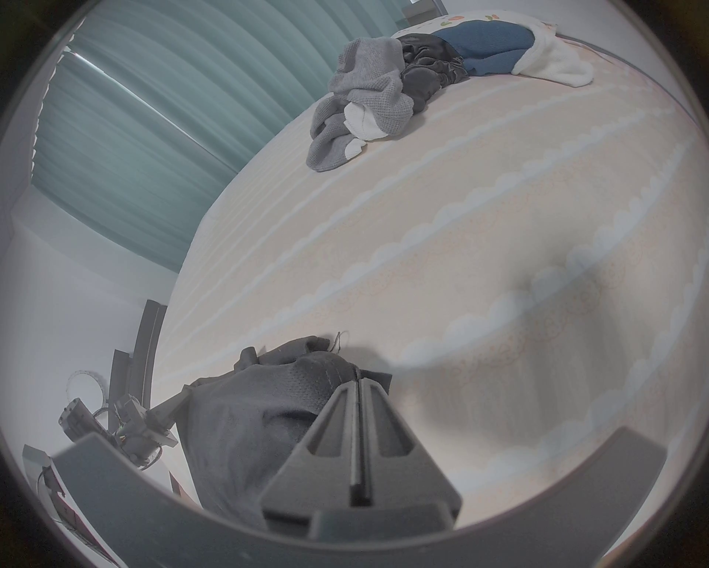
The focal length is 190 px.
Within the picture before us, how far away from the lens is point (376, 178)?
186 millimetres

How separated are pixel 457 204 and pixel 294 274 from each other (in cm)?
16.3

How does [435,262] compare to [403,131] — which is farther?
[403,131]

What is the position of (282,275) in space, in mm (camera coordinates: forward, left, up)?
(208, 81, 10)

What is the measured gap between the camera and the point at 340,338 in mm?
137

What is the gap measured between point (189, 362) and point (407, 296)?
17.69 inches

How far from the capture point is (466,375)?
0.284ft

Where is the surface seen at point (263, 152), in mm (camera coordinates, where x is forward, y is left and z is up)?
(767, 449, 643)

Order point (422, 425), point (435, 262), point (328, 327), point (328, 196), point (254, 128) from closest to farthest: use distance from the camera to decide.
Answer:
1. point (422, 425)
2. point (435, 262)
3. point (328, 327)
4. point (328, 196)
5. point (254, 128)

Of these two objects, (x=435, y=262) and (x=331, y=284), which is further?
(x=331, y=284)

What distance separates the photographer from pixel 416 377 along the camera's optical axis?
0.328 ft

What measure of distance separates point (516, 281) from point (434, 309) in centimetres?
5.1

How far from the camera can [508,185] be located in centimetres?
10.7

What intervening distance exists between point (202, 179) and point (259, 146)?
55.5 centimetres

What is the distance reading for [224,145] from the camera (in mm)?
1007

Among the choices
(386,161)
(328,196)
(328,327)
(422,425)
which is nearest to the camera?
(422,425)

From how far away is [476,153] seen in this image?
13.1 centimetres

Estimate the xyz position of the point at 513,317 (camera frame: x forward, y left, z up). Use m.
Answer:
(0.083, -0.085, -0.018)

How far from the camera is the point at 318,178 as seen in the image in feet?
0.851

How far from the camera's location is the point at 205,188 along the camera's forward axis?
1.220 m

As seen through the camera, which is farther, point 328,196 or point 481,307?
point 328,196

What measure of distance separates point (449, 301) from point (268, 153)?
866mm

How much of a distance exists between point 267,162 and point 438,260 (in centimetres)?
68.2
